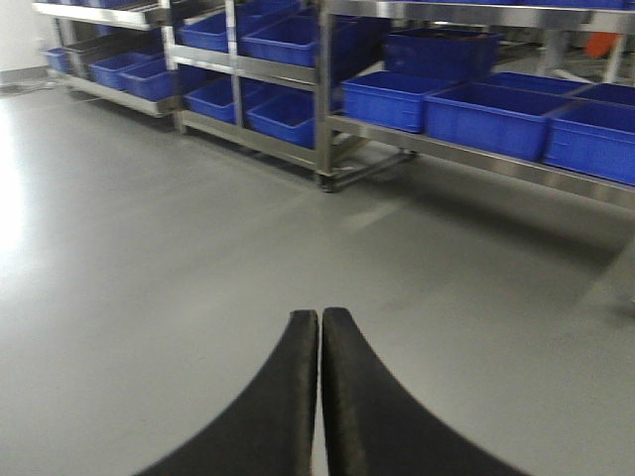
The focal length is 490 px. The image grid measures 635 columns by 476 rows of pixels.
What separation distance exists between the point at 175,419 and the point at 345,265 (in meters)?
0.666

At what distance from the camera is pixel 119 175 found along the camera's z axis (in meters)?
2.692

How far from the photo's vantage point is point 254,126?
9.244 feet

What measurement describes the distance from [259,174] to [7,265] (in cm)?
124.7

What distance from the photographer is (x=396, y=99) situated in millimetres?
2114

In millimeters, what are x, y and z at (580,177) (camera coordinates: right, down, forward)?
(856, -147, 1616)

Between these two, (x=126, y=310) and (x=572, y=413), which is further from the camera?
(x=126, y=310)

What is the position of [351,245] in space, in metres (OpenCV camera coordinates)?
(0.117, 0.081, 1.702)

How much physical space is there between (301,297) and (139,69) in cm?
242.5

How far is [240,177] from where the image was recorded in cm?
265.7

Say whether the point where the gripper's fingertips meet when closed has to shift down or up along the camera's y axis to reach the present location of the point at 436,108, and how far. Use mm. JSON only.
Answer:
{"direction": "up", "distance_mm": 486}

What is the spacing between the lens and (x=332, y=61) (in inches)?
88.78

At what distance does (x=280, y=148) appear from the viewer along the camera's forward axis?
8.801 feet

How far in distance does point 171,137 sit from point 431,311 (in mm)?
2429

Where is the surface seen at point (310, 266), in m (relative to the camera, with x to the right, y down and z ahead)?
(-0.030, 0.168, 1.859)

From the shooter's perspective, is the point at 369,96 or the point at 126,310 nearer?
the point at 126,310

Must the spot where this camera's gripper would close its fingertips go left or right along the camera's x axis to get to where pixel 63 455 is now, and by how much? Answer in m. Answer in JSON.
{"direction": "left", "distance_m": 0.583}

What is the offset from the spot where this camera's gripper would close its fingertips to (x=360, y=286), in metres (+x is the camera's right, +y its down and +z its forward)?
(0.128, 0.163, 1.353)

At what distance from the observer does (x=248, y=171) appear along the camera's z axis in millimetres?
2727

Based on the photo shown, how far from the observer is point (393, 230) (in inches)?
70.42

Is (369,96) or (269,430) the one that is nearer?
(269,430)

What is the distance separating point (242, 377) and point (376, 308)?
0.414 meters

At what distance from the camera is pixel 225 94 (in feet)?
10.481

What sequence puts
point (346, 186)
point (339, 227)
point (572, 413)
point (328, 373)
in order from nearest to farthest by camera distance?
point (328, 373) → point (572, 413) → point (339, 227) → point (346, 186)

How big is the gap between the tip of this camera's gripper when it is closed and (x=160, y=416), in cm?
126.8

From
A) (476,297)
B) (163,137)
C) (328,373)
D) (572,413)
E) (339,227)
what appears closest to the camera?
(328,373)

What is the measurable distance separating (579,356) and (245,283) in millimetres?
1077
